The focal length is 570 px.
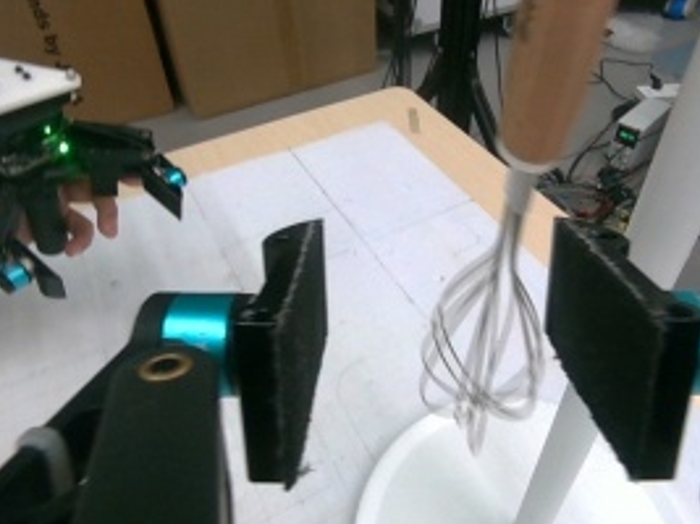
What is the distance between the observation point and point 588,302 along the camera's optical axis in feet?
0.300

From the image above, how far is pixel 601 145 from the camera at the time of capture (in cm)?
182.5

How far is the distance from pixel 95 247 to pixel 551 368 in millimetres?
451

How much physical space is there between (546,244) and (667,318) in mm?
505

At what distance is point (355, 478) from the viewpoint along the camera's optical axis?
39.8 cm

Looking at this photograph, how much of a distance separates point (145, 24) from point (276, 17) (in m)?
0.435

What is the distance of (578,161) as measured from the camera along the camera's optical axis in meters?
1.779

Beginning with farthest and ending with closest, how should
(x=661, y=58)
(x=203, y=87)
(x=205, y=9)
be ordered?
1. (x=661, y=58)
2. (x=203, y=87)
3. (x=205, y=9)

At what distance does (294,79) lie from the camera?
7.080ft

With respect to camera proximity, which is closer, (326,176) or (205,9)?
(326,176)

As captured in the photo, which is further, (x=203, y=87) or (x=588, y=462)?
(x=203, y=87)

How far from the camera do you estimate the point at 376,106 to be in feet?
2.594

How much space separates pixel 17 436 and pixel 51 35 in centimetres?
172.1

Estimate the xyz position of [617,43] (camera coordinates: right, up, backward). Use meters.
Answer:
(1.127, 0.922, -2.303)

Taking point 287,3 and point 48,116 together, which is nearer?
point 48,116

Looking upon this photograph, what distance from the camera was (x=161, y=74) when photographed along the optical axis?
6.650ft

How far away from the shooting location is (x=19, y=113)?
362mm

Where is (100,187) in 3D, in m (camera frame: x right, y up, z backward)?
(-0.179, 0.054, -0.420)

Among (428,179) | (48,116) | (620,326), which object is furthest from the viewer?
(428,179)

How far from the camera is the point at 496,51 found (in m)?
2.307

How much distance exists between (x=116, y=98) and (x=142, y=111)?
9.9cm

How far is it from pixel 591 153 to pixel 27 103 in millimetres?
1778

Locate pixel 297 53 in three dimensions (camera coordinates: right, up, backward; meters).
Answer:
(-0.191, 0.771, -2.092)
